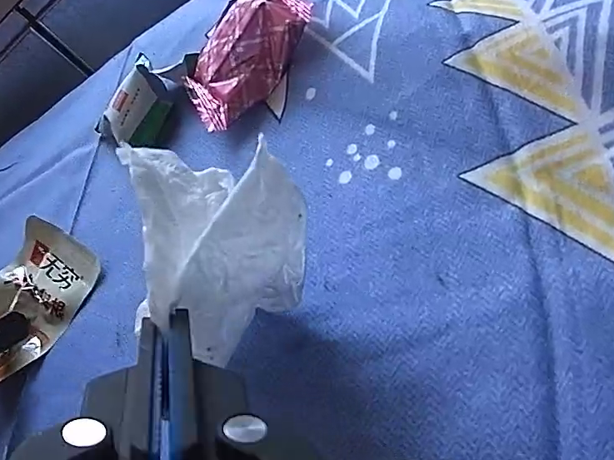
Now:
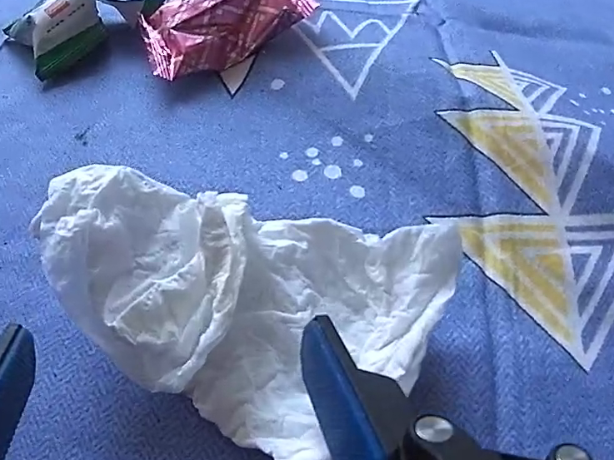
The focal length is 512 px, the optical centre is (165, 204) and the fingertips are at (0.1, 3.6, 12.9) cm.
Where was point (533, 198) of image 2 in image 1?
[558, 112]
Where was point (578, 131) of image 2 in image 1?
[585, 14]
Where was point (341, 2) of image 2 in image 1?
out of view
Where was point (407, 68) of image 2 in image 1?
[408, 28]
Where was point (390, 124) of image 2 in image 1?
[408, 93]
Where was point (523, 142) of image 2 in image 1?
[532, 56]
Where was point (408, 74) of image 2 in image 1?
[410, 34]
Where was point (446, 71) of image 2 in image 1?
[445, 12]
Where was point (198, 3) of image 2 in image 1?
[220, 50]
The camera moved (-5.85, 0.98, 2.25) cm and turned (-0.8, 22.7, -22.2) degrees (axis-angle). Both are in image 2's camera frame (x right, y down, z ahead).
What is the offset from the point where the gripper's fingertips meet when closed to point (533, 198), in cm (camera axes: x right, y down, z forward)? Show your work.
Match in image 1: (558, 112)
Lens distortion: noticeable, but triangulation still works here
Corrected for the turn = (558, 112) rotated by (0.8, -22.7, 22.2) degrees = (309, 215)
Parallax in x = 309 - 533 = -224 px
Pixels from centre = 309 - 165 = 144 px
Depth = (focal length · move right - pixels from centre · move ahead) / parallax = (512 · (-5.85) - 144 · 2.25) / (-224) = (-2995.2 - 324) / (-224) = -3319.2 / (-224) = 14.8 cm
Right of the camera ≈ 13.1 cm
Down from the camera ≈ -0.2 cm
Offset = (right, down, depth) - fingertips = (13.1, -0.2, 14.8) - (0.1, 3.6, 12.9) = (13.0, -3.8, 1.9) cm
If I closed now, would that point be between the fingertips? no
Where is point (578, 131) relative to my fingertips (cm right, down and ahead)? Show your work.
Match in image 1: (585, 14)
Lens distortion: noticeable, but triangulation still works here
Corrected for the turn = (585, 14) rotated by (0.8, -22.7, 22.2) degrees = (353, 150)
Parallax in x = 353 - 578 = -225 px
Pixels from centre = 353 - 165 = 188 px
Depth = (focal length · move right - pixels from centre · move ahead) / parallax = (512 · (-5.85) - 188 · 2.25) / (-225) = (-2995.2 - 423) / (-225) = -3418.2 / (-225) = 15.2 cm
Right of the camera ≈ 16.3 cm
Down from the camera ≈ -2.9 cm
Offset = (right, down, depth) - fingertips = (16.3, -2.9, 15.2) - (0.1, 3.6, 12.9) = (16.2, -6.5, 2.3) cm
If I closed now, would that point be between the fingertips? no
